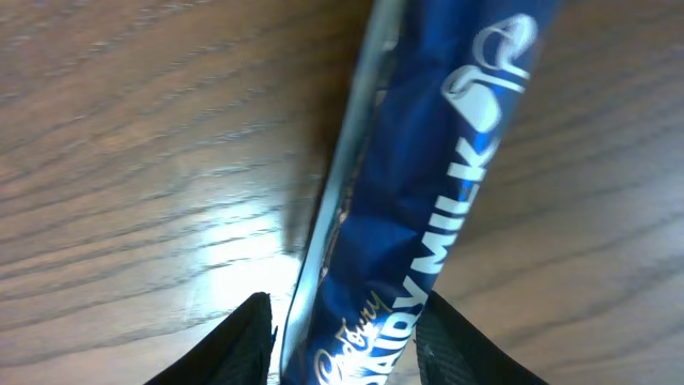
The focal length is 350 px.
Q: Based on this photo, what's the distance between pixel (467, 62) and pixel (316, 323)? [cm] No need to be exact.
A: About 7 centimetres apart.
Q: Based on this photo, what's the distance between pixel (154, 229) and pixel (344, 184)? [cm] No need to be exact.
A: About 6 centimetres apart.
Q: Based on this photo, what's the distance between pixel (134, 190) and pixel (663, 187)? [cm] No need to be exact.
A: About 15 centimetres apart.
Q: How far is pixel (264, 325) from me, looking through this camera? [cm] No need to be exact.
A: 9 centimetres, roughly.
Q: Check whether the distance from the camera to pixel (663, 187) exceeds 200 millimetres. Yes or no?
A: no
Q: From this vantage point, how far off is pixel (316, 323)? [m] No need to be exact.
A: Depth: 0.09 metres.
